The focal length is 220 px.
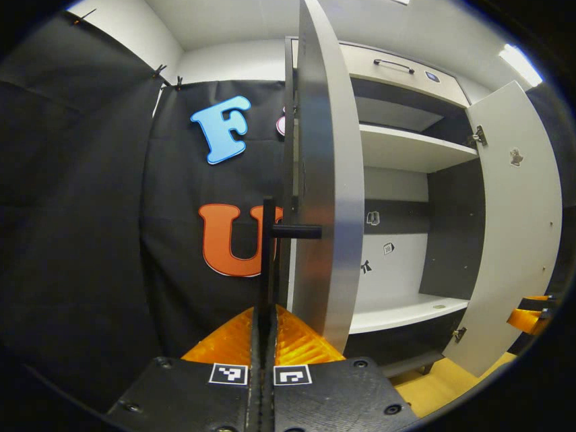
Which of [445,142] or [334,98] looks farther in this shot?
[445,142]

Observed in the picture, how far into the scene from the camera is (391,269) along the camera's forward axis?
0.396 m

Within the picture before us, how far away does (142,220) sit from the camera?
57.8 centimetres

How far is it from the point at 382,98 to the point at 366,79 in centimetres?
6.6

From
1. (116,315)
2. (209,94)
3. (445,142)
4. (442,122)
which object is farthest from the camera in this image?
(209,94)

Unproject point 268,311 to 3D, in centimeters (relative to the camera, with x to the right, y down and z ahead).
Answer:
(-1.1, 6.5, 11.8)

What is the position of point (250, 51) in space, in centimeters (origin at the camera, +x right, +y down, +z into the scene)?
(-13.4, -76.8, 62.8)

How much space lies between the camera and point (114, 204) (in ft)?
1.519

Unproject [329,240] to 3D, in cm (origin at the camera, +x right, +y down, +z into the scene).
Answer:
(2.2, 1.5, 11.2)

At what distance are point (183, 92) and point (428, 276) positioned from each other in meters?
0.963

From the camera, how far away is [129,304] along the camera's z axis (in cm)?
47.6

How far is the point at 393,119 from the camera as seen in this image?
0.375 m

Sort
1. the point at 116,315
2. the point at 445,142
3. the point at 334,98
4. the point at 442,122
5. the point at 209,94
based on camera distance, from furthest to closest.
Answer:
the point at 209,94 → the point at 116,315 → the point at 442,122 → the point at 445,142 → the point at 334,98

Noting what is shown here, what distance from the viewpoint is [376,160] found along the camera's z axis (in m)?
0.353

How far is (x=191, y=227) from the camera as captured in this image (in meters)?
0.583

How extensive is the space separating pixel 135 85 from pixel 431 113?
824mm

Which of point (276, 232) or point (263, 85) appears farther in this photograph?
point (263, 85)

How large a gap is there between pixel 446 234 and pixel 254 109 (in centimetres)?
64.6

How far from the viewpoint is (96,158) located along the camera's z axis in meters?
0.380

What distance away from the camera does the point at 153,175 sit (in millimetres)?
582

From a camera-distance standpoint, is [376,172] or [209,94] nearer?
[376,172]

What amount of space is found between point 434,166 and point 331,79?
14.01 inches

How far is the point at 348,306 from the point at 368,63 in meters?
0.369
